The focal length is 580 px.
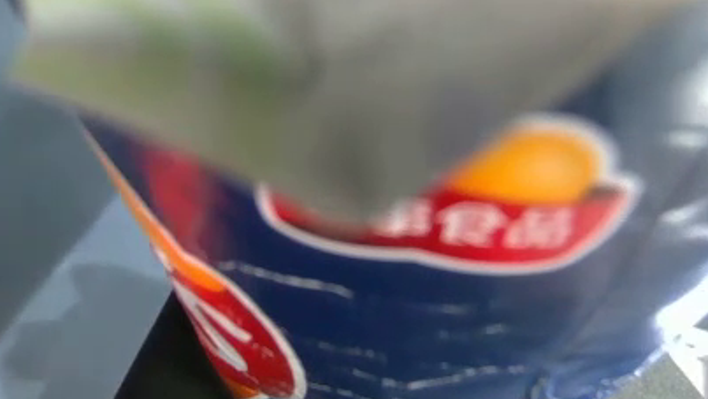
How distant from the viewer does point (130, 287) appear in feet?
0.901

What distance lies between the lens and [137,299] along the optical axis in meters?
0.272

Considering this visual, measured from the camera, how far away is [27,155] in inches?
11.98

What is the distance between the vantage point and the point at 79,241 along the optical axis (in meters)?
0.282

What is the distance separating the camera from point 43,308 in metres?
0.262

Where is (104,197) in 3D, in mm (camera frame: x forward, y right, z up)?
(298, -132, 1)

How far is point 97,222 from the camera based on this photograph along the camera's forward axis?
0.951 feet

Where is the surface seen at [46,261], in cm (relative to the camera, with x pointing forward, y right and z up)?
(27.5, -15.1, -3.0)

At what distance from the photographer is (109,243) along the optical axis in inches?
11.20

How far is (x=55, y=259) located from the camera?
0.905 ft

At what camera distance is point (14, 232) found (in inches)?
11.02
